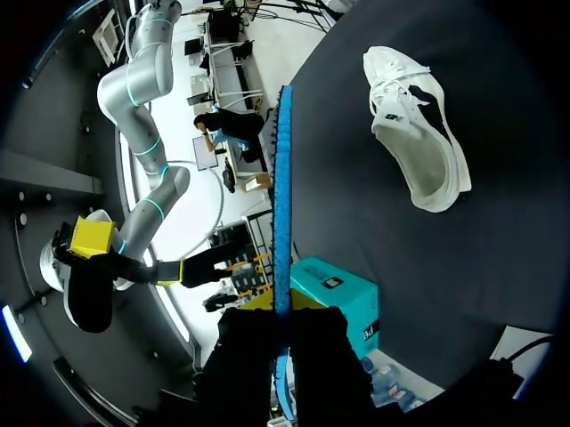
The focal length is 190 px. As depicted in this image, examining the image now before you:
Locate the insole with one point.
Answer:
(283, 187)

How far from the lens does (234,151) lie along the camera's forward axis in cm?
269.9

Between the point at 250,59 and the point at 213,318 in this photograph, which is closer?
the point at 250,59

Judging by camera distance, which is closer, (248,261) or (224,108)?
(248,261)

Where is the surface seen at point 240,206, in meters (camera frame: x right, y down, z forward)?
(-0.754, -0.200, 3.281)

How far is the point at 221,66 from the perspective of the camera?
9.512 ft

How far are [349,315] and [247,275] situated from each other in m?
2.64

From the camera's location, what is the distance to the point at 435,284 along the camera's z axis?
0.27m

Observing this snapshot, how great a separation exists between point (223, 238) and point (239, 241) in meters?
0.34

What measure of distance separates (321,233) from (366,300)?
309mm

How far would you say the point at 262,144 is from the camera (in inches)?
39.46

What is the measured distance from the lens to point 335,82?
36.3cm

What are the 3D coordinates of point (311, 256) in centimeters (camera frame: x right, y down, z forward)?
(12.4, 17.1, 81.8)

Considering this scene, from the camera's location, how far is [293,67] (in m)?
1.61

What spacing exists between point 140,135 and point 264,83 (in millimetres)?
2797

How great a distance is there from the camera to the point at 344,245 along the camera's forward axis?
571 mm

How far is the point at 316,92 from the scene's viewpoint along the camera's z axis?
0.44 meters

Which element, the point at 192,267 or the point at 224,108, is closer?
the point at 192,267
